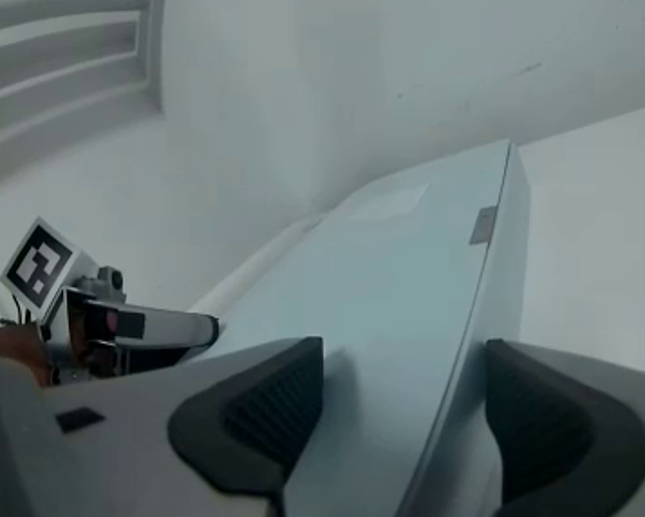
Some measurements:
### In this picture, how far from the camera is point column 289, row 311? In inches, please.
roughly 6.5 inches

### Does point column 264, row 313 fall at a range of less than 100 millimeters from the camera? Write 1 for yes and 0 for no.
0

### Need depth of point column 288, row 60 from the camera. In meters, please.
roughly 0.632 meters

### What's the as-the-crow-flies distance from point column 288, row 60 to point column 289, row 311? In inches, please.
roughly 28.7 inches

